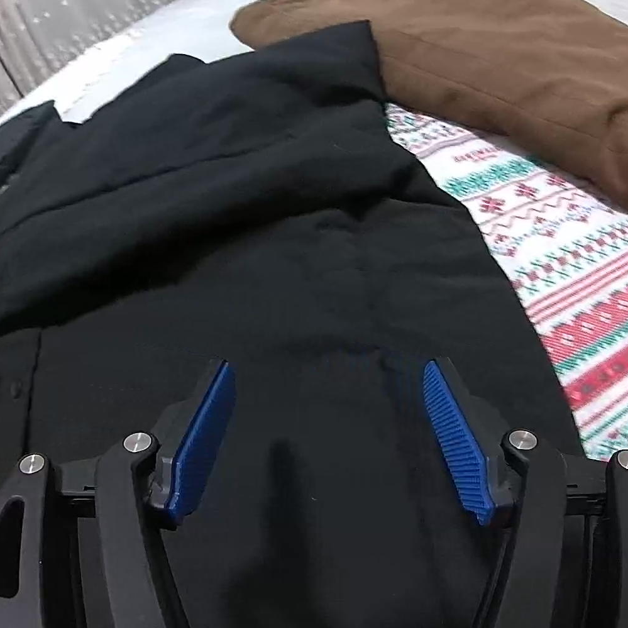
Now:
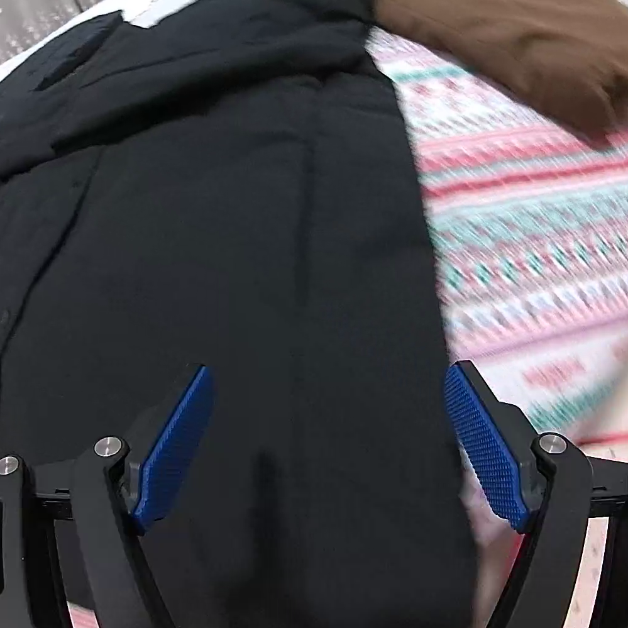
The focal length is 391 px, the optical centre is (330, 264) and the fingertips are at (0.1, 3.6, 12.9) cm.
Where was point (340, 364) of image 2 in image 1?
out of view
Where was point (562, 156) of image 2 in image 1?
out of view
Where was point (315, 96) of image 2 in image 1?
[353, 248]
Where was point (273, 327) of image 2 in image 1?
out of view
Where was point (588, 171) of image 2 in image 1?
out of view
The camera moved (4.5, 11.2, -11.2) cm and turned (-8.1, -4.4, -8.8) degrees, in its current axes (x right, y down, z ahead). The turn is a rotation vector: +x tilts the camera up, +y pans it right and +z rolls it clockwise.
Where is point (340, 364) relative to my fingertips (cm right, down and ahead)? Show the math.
In image 1: out of view, so can't triangulate
Estimated depth ≈ 19.3 cm
Right of the camera ≈ 0.5 cm
Down from the camera ≈ 5.1 cm
Offset = (right, down, depth) - fingertips = (0.5, 5.1, 19.3) - (0.1, 3.6, 12.9) = (0.4, 1.5, 6.4) cm
Between the fingers? no
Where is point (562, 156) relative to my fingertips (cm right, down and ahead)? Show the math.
In image 1: out of view, so can't triangulate
Estimated depth ≈ 26.8 cm
Right of the camera ≈ 18.9 cm
Down from the camera ≈ -8.7 cm
Offset = (right, down, depth) - fingertips = (18.9, -8.7, 26.8) - (0.1, 3.6, 12.9) = (18.8, -12.3, 13.9) cm
Between the fingers? no
